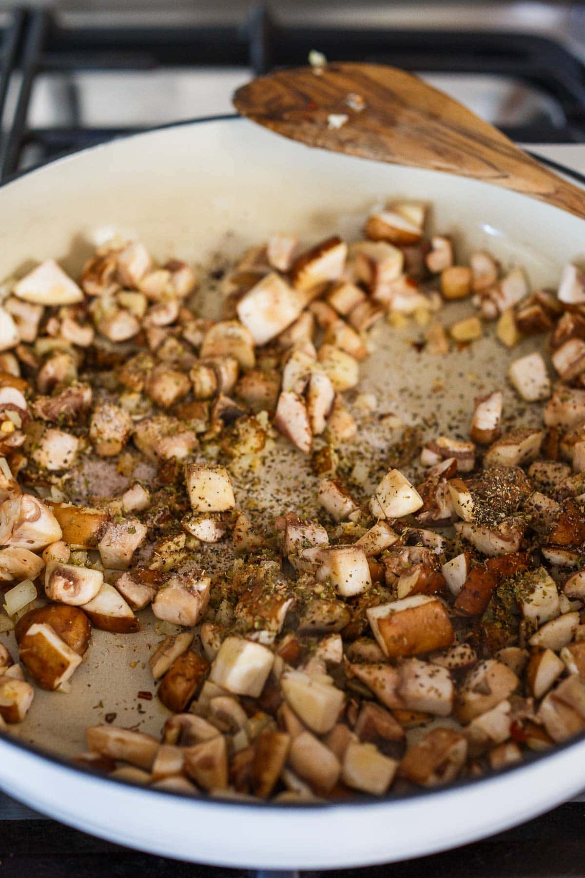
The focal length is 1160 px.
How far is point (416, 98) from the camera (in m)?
0.504
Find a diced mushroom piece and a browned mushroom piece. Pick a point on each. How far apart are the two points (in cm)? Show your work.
Diced mushroom piece: at (410, 626), depth ≈ 37.3 cm
Browned mushroom piece: at (60, 623), depth ≈ 38.7 cm
Offset in the image plane ≈ 11.6 cm
Depth offset = 38.7 − 37.3 = 1.4 cm
Total distance = √(offset in the image plane² + depth offset²) = √(11.6² + 1.4²) = 11.7 cm
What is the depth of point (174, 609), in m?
0.390
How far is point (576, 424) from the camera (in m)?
0.443
